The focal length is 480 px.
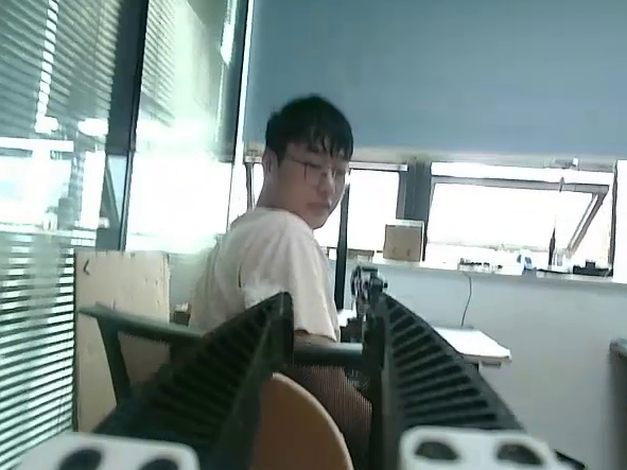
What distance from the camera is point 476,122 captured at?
2.313 m

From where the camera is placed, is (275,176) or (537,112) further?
(537,112)

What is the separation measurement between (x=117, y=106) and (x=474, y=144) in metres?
1.643

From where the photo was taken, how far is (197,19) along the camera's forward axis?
183.2cm

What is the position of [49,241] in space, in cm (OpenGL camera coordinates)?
(-64.5, -1.5, -117.7)

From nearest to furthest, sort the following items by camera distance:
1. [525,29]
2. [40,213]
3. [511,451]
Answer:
1. [511,451]
2. [40,213]
3. [525,29]

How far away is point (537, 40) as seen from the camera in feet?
7.355

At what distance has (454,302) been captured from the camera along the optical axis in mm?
2431

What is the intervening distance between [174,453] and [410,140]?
7.899ft

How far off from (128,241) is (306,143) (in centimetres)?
83.5

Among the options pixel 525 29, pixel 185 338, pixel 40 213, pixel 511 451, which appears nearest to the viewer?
pixel 511 451

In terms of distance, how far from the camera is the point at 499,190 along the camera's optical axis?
2.534 m

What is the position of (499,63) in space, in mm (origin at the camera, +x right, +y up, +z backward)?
(887, 821, -2278)

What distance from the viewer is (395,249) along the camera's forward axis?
2602mm

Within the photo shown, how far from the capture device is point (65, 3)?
117.6 cm

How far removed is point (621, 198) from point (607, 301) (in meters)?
0.506

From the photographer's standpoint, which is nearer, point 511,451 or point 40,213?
point 511,451

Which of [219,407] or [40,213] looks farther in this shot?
[40,213]

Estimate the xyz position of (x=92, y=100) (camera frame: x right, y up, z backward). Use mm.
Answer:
(-597, 365, -1298)

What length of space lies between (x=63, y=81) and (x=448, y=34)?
1.794m

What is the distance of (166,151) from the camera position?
5.491 feet

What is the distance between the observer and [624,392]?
7.416ft

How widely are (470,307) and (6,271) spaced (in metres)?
2.008
